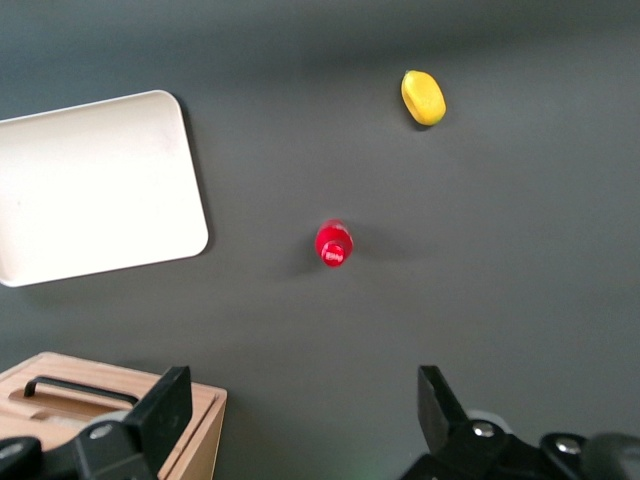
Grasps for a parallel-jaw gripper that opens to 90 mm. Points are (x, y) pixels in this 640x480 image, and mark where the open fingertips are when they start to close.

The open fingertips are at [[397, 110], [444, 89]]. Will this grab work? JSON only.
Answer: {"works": true}

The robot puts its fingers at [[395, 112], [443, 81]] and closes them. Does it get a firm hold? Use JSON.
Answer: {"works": true}

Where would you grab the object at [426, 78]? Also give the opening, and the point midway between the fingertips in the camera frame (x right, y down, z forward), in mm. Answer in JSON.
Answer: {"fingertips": [[395, 112], [447, 89]], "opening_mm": 86, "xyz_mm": [148, -214, 588]}

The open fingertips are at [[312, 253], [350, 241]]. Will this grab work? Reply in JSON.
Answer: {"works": true}

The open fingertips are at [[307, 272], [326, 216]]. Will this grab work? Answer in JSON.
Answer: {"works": false, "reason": "slips"}

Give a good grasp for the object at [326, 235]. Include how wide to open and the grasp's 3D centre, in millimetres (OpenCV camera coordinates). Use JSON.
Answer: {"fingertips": [[309, 247], [352, 244]], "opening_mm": 54, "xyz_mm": [8, 6, 481]}

